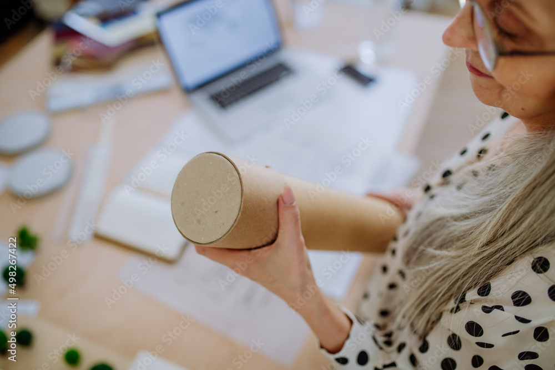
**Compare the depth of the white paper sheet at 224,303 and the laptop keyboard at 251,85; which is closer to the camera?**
the white paper sheet

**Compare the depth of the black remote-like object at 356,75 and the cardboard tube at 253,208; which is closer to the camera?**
the cardboard tube

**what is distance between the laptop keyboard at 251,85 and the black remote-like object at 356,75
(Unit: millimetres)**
about 267 millimetres

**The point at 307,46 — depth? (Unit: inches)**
about 47.4 inches

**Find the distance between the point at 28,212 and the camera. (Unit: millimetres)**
about 910 millimetres

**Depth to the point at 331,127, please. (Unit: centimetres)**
about 103.0 centimetres

